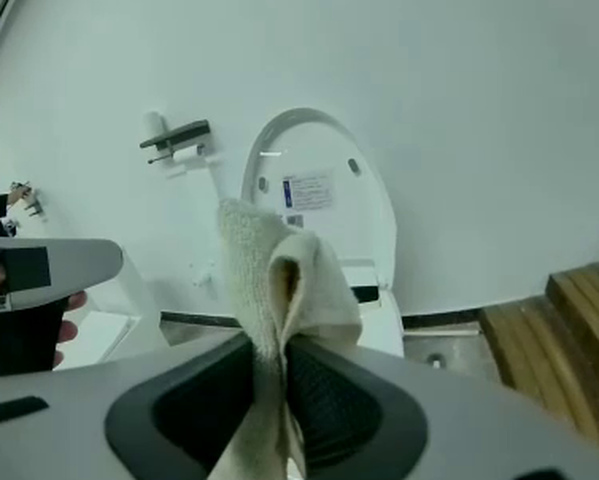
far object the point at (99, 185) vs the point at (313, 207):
point at (99, 185)
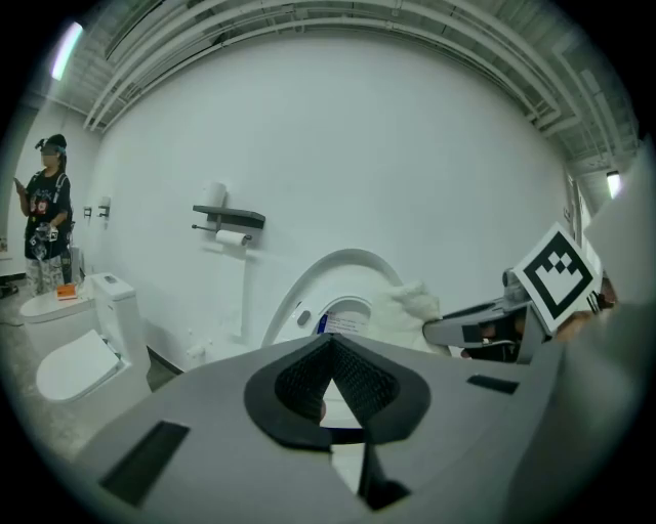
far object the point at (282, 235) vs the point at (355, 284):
point at (282, 235)
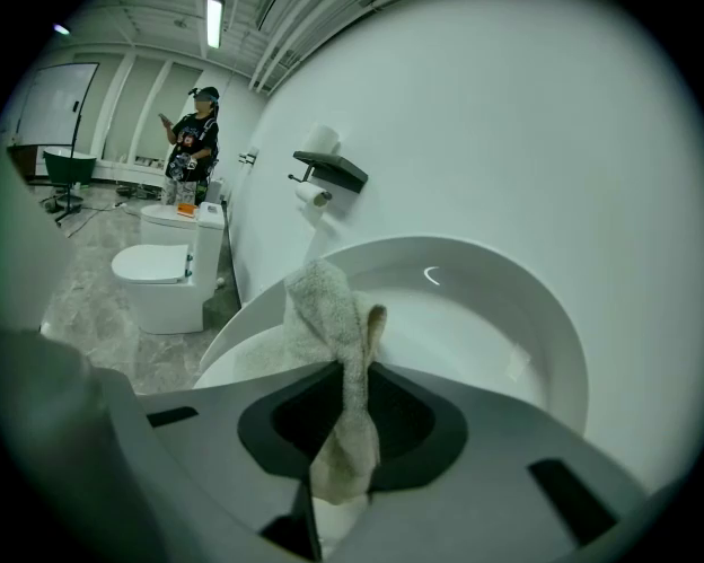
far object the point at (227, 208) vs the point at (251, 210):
point at (227, 208)
